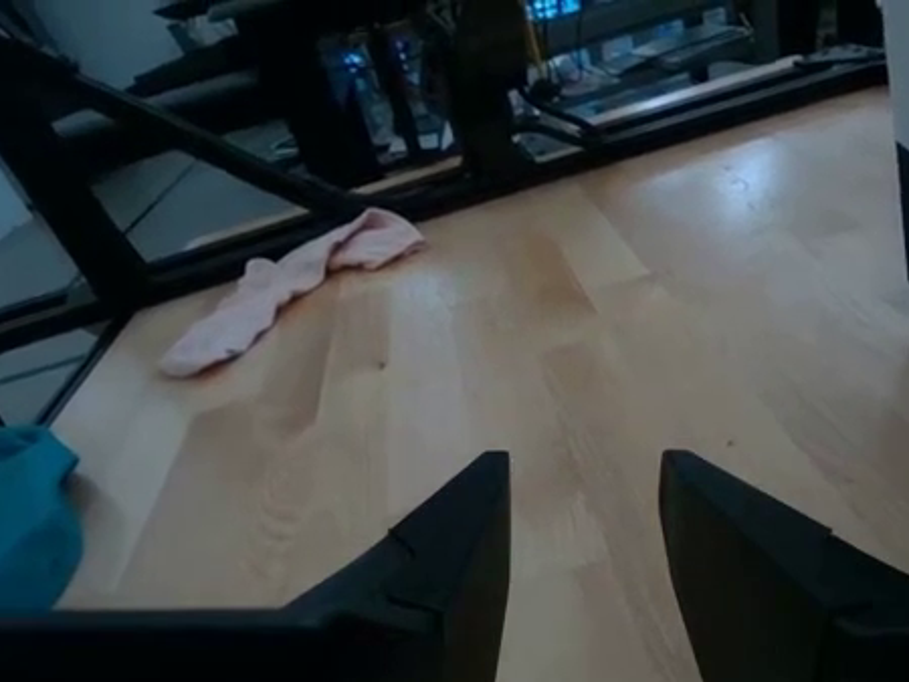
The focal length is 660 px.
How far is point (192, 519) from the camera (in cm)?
32.3
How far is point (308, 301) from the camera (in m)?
0.51
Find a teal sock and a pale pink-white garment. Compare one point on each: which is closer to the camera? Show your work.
Teal sock: at (13, 463), depth ≈ 36.1 cm
Pale pink-white garment: at (380, 239), depth ≈ 54.7 cm
Comparison: 36.1 < 54.7
Closer: teal sock
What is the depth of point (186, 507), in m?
0.33
